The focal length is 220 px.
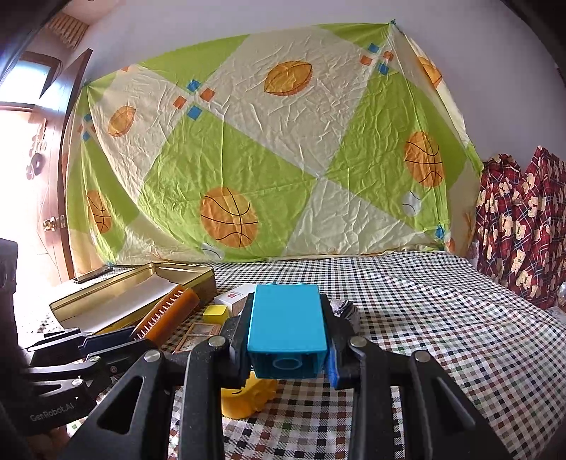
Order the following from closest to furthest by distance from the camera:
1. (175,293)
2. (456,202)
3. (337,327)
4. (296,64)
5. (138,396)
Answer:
(138,396) → (337,327) → (175,293) → (296,64) → (456,202)

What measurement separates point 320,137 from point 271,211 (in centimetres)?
22.5

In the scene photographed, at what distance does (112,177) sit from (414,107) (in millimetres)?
981

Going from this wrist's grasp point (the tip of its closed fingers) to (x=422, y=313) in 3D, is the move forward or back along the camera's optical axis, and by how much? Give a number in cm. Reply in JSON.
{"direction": "forward", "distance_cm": 12.4}

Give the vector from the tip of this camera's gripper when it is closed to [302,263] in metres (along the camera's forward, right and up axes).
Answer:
(0.415, 0.041, -0.013)

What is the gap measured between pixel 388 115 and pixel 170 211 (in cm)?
66.1

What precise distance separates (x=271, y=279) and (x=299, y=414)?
328 mm

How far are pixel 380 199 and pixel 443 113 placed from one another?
39.4cm

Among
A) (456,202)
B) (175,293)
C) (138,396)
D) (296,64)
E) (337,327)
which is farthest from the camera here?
(456,202)

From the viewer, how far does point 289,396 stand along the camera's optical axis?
0.152 meters

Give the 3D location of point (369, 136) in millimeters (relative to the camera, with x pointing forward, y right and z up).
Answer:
(483, 216, 276)

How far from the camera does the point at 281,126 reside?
0.492 m

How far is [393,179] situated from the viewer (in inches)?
19.63

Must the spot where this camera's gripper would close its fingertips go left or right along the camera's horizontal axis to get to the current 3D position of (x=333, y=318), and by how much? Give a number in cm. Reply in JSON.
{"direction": "right", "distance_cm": 2.0}

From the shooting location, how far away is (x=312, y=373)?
9.1 cm

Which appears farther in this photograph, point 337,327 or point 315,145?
point 315,145

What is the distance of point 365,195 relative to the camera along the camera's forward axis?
0.511 m

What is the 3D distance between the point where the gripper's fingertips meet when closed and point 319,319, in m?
0.044

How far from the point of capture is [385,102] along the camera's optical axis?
460mm

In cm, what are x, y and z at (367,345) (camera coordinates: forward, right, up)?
(7.4, 3.2, -4.0)

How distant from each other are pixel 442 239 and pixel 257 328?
24.08 inches

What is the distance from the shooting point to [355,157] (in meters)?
0.496

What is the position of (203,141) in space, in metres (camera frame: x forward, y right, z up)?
(0.503, -0.219, 0.273)

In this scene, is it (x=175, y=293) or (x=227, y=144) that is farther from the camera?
(x=227, y=144)

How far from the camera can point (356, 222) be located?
1.723ft

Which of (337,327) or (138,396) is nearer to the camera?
(138,396)

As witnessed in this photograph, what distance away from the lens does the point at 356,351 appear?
0.071 metres
